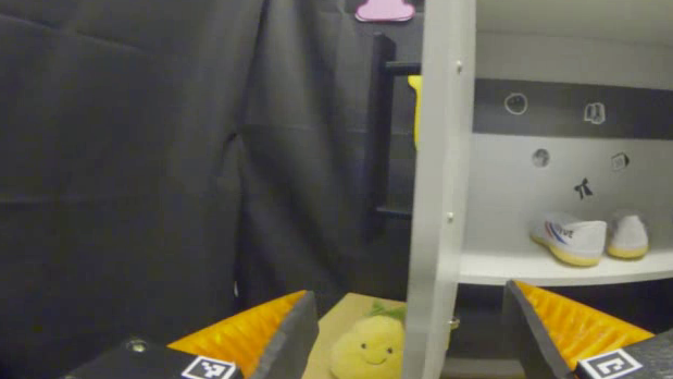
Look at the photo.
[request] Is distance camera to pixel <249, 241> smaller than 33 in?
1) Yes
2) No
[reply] 2
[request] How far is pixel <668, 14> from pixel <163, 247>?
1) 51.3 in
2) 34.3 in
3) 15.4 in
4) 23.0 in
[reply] 1
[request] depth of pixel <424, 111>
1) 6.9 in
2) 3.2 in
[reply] 1
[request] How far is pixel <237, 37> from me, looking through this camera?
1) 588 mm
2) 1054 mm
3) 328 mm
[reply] 2
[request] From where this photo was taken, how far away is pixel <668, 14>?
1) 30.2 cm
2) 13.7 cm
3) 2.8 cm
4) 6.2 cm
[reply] 1
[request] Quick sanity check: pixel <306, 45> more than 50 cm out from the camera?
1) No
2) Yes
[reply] 2
